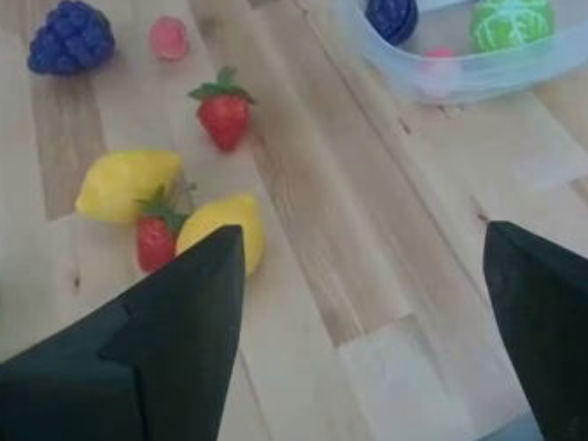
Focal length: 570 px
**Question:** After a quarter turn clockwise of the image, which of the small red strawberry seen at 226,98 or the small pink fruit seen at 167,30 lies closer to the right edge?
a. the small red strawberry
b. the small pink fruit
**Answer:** b

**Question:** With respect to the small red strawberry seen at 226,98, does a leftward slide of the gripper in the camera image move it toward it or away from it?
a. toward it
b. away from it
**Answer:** a

